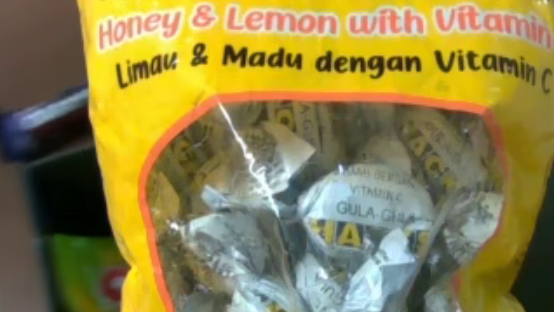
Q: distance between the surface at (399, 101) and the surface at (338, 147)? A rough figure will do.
13 millimeters
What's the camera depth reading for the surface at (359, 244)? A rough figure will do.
91 millimeters
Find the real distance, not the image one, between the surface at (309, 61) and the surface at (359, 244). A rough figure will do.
33 millimeters
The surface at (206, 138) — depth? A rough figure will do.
99 millimeters
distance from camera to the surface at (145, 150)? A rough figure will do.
101 millimeters
